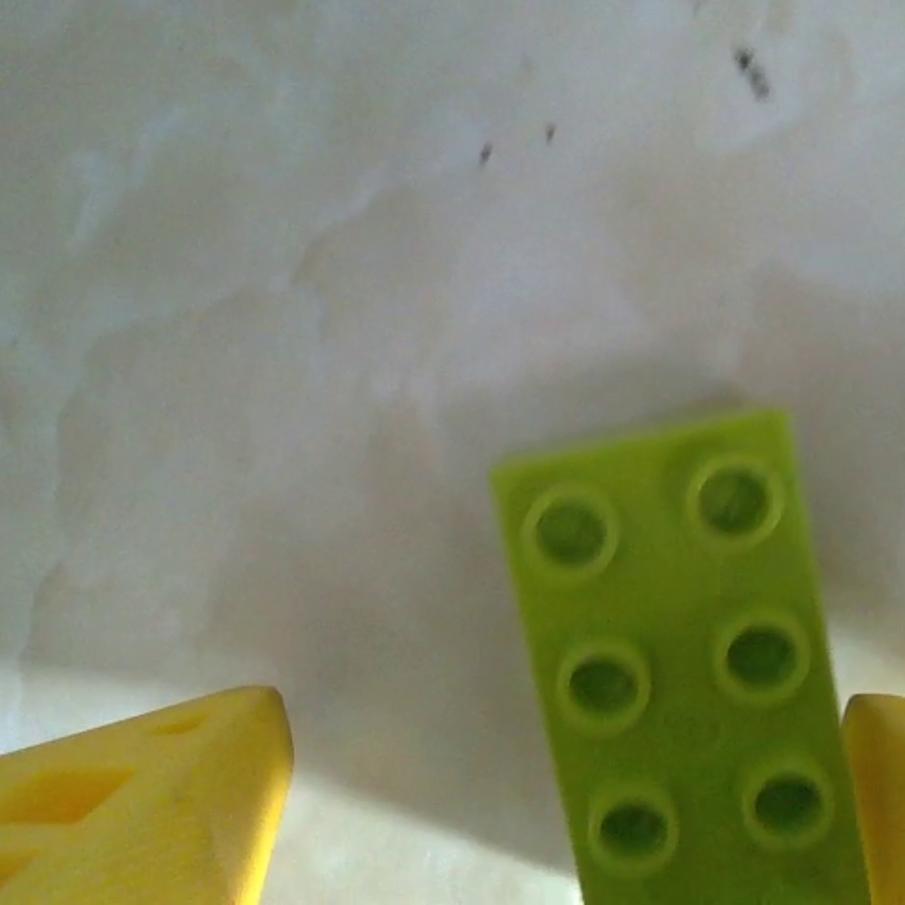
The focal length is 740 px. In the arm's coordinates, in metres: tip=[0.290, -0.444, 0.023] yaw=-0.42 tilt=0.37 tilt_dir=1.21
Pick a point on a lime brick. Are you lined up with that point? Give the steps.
Lime brick: pixel (674, 662)
Where the gripper would land: (563, 729)
Gap right in the picture: about 0.011 m
Gap up in the picture: about 0.015 m
Picture right, in the arm's axes = (cos(yaw), sin(yaw)) = (cos(-0.42), sin(-0.42)) = (0.913, -0.408)
Picture up, in the arm's axes = (-sin(yaw), cos(yaw)) = (0.408, 0.913)
Move = gap right * picture right + gap up * picture up = 0.011 * (0.913, -0.408) + 0.015 * (0.408, 0.913) = (0.016, 0.009) m
Target = tip + move = (0.290, -0.444) + (0.016, 0.009) = (0.306, -0.435) m
Length of the move = sqrt(0.016^2 + 0.009^2) = 0.018 m
Lined up (within 0.02 m)? 0.018 < 0.02, so yes
